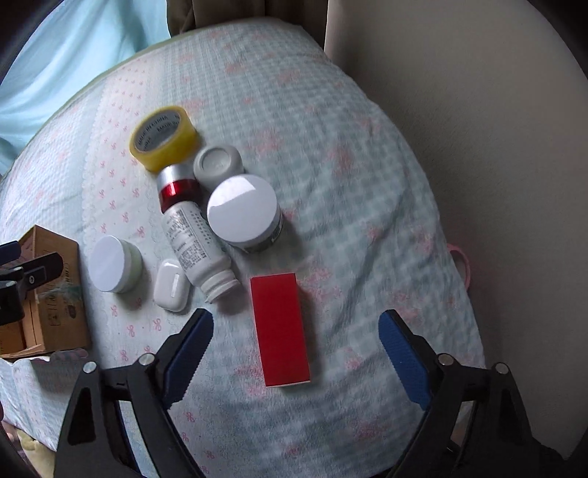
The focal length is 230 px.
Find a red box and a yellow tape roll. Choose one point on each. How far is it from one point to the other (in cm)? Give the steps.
Red box: pixel (274, 294), depth: about 19.4 cm
Yellow tape roll: pixel (172, 146), depth: about 23.3 cm
Difference in the image plane: about 22.0 cm
Depth difference = 23.3 - 19.4 = 3.9 cm
Straight-line distance = sqrt(difference in the image plane^2 + depth difference^2) = sqrt(22.0^2 + 3.9^2) = 22.3 cm
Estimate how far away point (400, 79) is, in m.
0.35
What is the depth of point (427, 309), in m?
0.23
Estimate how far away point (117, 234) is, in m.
0.24
